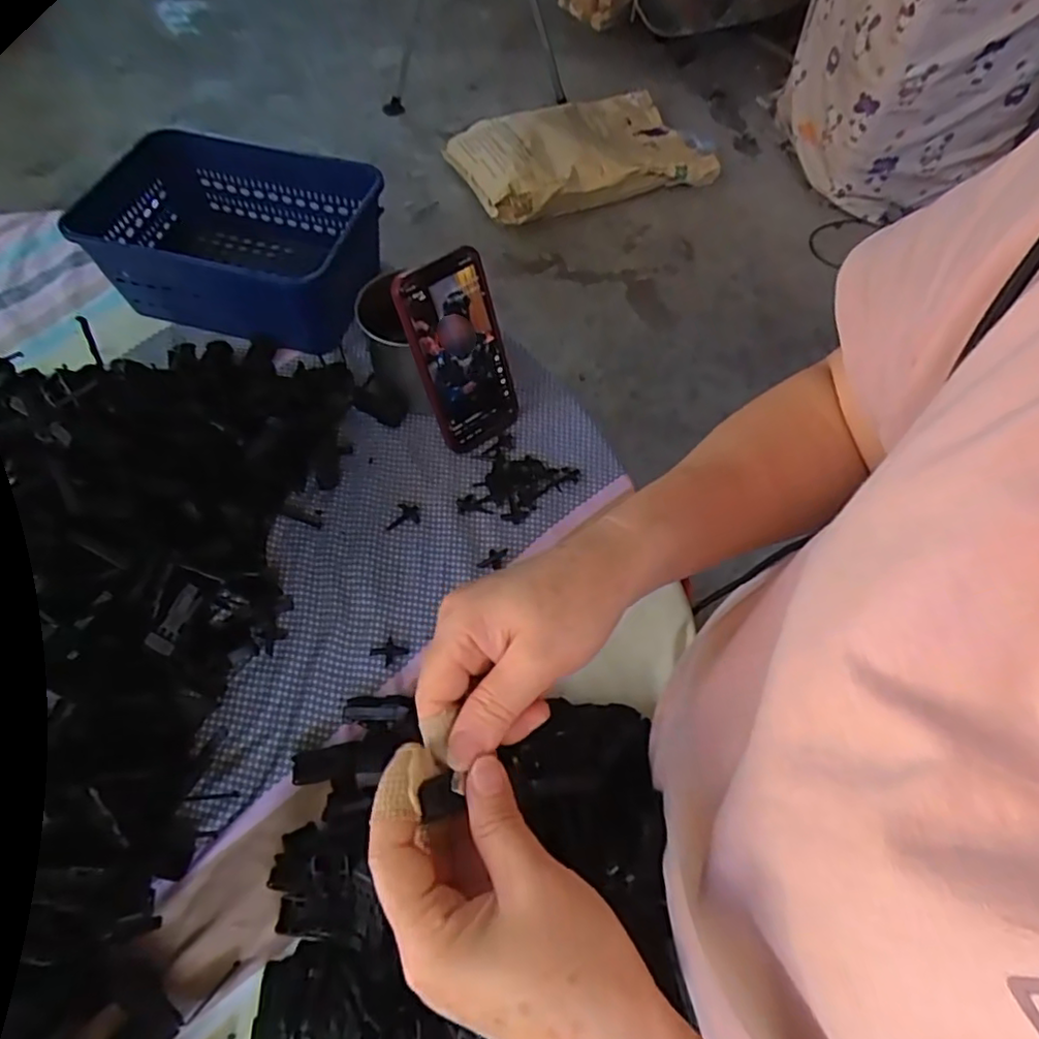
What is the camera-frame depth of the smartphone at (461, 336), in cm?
53.8
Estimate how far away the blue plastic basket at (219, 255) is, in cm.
63.5
